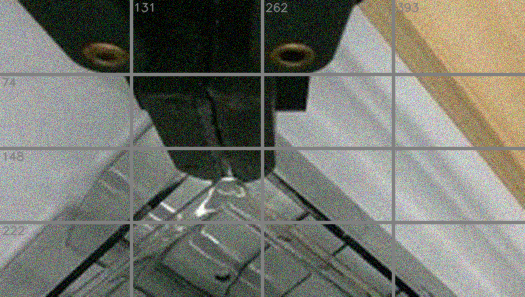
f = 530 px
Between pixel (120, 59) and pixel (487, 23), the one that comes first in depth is pixel (120, 59).
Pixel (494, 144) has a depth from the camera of 20.2cm.
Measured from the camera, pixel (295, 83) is 8.2cm away.
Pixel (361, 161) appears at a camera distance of 17.7cm.
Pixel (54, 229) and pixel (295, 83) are 11.3cm apart.
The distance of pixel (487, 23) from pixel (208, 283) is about 13.1cm.
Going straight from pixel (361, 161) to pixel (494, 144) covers 6.3cm.
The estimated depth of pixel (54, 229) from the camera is 16.3cm.
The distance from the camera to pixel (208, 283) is 18.3cm.
